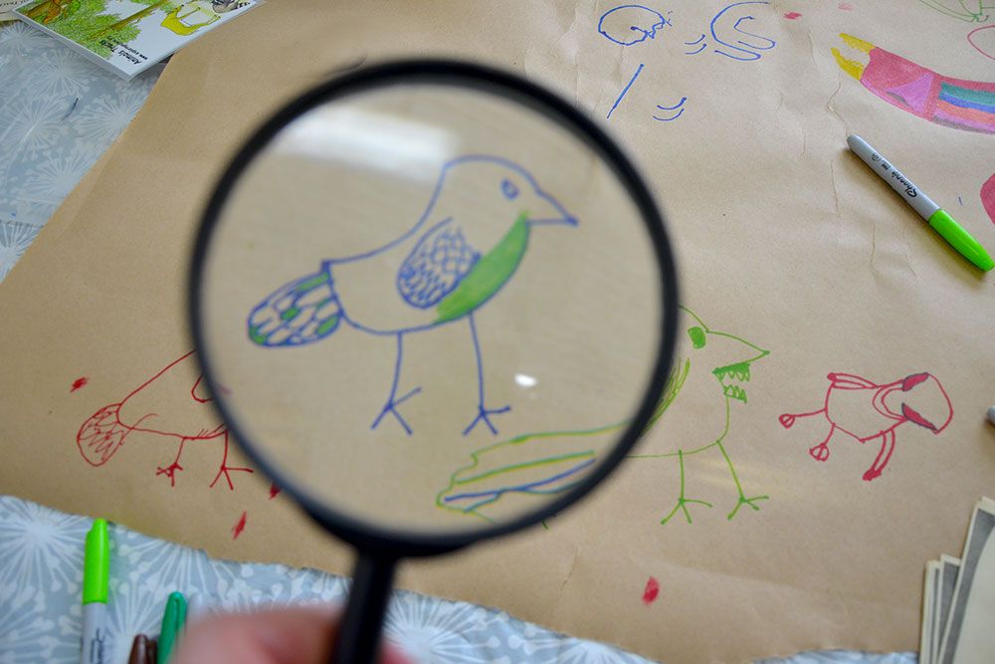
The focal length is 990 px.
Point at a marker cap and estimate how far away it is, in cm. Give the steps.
Pixel: (97, 563)
Endpoints: (94, 601), (99, 519)
Span in pixels = √((99 − 94)² + (601 − 519)²) = 82 px
Physical span ≈ 4.7 cm
Distance from the camera = focal length × physical span / span in pixels = 990 × 4.7 / 82 = 56.7 cm
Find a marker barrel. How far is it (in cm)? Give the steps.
Pixel: (893, 177)
Endpoints: (848, 136), (932, 214)
Span in pixels = √((932 − 848)² + (214 − 136)²) = 115 px
Physical span ≈ 8.2 cm
Distance from the camera = focal length × physical span / span in pixels = 990 × 8.2 / 115 = 70.6 cm
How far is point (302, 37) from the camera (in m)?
0.810
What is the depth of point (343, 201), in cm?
44.8
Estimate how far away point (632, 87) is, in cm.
76.8
